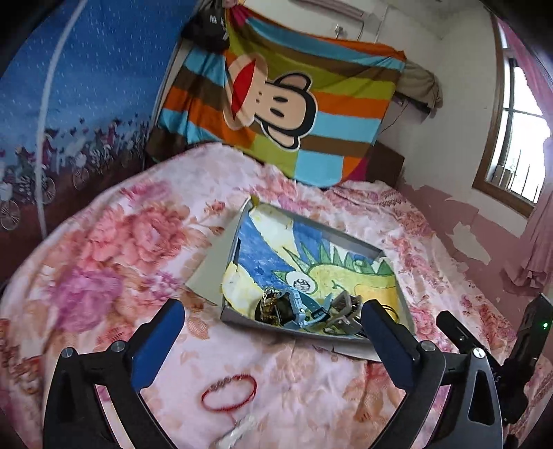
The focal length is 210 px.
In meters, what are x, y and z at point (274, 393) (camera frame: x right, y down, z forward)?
(0.002, 0.172, 0.195)

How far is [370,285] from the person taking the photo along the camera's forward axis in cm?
41.2

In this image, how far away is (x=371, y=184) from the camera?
1382 millimetres

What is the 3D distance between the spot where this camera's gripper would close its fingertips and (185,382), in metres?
0.143

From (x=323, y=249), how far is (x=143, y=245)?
340 millimetres

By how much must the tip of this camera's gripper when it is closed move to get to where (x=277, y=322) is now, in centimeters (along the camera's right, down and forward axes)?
(0.6, 6.9, 12.6)

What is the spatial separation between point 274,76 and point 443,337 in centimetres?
169.1

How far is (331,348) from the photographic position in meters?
0.274

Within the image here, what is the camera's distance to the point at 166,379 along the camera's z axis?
0.514 feet

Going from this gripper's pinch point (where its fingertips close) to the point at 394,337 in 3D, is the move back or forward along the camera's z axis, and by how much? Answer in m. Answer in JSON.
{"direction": "back", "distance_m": 0.060}

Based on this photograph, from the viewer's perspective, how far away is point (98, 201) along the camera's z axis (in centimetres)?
32.0

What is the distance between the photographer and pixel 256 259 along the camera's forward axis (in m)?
0.337

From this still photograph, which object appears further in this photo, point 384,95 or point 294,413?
point 384,95

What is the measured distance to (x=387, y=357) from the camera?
0.236 feet

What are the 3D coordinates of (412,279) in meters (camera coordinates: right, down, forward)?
(0.432, 0.120, 0.549)

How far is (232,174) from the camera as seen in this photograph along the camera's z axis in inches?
20.63

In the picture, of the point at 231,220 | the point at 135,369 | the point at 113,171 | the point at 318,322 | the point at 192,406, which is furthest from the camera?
the point at 113,171

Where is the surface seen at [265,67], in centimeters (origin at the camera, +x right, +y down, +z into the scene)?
(-5.6, -123.7, 113.9)

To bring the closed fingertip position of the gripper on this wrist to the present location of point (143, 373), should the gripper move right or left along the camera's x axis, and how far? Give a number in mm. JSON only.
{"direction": "left", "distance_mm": 48}

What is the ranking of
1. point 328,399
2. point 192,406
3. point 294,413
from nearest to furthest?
point 192,406 < point 294,413 < point 328,399

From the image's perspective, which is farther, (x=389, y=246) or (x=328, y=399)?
(x=389, y=246)

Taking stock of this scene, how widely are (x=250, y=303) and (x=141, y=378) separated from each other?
0.706 feet

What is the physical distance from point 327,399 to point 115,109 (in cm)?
110.9

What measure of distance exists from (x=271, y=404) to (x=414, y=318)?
0.345 m

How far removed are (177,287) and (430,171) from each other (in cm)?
188.1

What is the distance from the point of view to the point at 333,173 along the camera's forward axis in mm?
1223

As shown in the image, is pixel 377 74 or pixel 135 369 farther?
pixel 377 74
